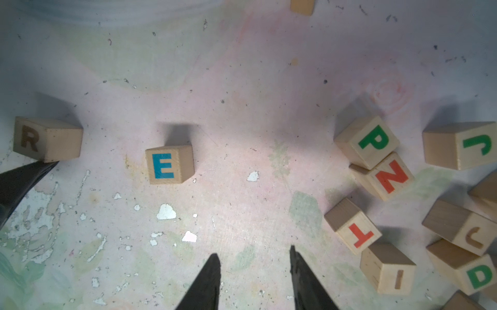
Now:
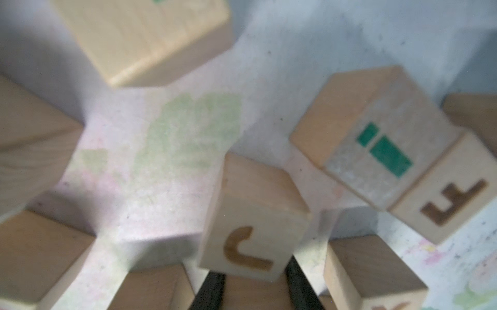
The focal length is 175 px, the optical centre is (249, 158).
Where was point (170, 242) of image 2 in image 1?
[393, 231]
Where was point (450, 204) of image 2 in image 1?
out of view
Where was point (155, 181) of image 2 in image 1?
[403, 199]
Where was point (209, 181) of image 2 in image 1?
[425, 204]
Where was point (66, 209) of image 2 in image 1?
[361, 202]
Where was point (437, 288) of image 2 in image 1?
out of view
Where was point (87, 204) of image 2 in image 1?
[370, 202]
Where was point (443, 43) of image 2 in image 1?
out of view
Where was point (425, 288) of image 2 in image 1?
out of view
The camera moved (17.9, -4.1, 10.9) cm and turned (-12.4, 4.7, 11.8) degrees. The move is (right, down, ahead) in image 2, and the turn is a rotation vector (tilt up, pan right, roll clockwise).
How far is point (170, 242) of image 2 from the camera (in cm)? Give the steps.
Match in image 1: (393, 231)
Lens distortion: small, but non-square pixels can throw off triangulation
Depth ≈ 8.8 cm
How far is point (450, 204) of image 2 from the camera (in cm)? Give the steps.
Match in image 1: out of view, so can't triangulate
Depth ≈ 5.6 cm
